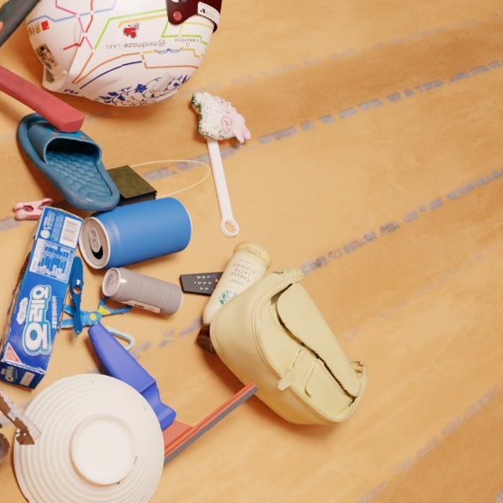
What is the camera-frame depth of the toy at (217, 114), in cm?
133.6
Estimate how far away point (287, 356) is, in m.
1.06
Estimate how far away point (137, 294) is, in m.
1.07
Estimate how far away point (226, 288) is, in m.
1.12
